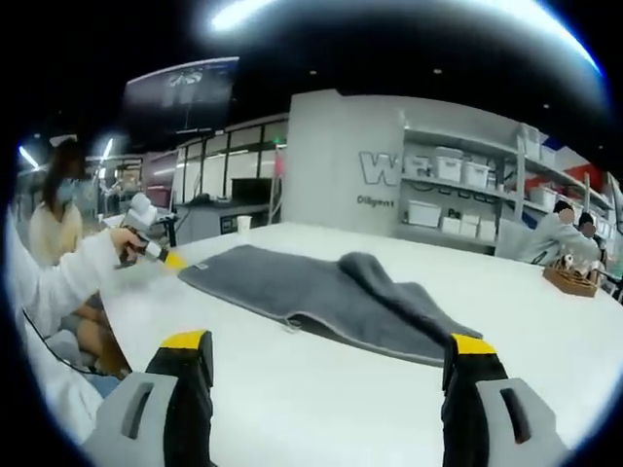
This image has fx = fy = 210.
Prompt: Give me the difference in range between the spot at (x=407, y=206) and the hump at pixel (x=365, y=270), the first being farther. In m, please.
Response: ~1.95 m

Prompt: In this picture, how far from the camera is the spot at (x=236, y=156), in m?
Response: ~3.95 m

Prompt: distance from camera to the spot at (x=298, y=138), in m?
Response: ~2.79 m

Prompt: camera distance: the spot at (x=391, y=310) less than the spot at (x=322, y=245)? True or false?
Response: true

Prompt: What depth does the camera see the spot at (x=420, y=203) at, in m?
Response: ~2.18 m

